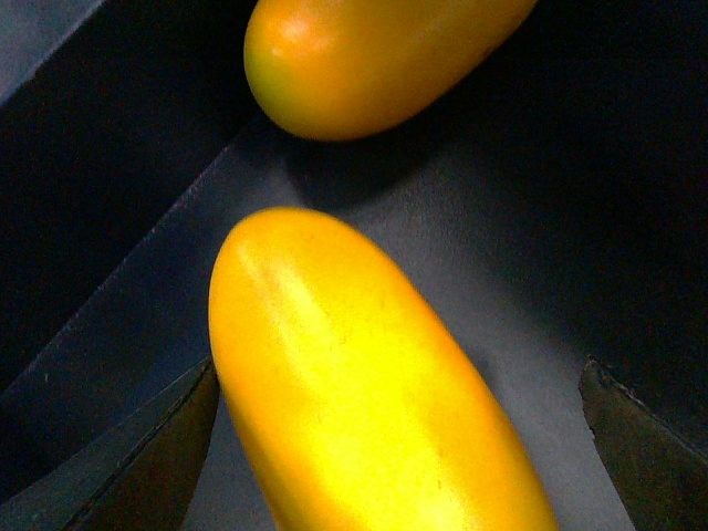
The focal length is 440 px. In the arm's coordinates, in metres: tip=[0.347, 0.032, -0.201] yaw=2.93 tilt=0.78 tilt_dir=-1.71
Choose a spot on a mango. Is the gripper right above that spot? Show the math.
Mango: pixel (355, 387)
Spot straight below the gripper: (388, 369)
Offset right in the image ~ -0.006 m
Offset up in the image ~ -0.003 m
Image right, in the arm's axes = (cos(yaw), sin(yaw)) = (cos(2.93), sin(2.93)) = (-0.978, 0.210)
Image up, in the arm's axes = (-sin(yaw), cos(yaw)) = (-0.210, -0.978)
Move = offset right * image right + offset up * image up = -0.006 * (-0.978, 0.210) + (-0.003) * (-0.210, -0.978) = (0.006, 0.002) m
New position = tip + move = (0.347, 0.032) + (0.006, 0.002) = (0.353, 0.034) m
Distance to move = sqrt(0.006**2 + 0.002**2) = 0.006 m
Lined up (within 0.02 m)? 0.006 < 0.02, so yes
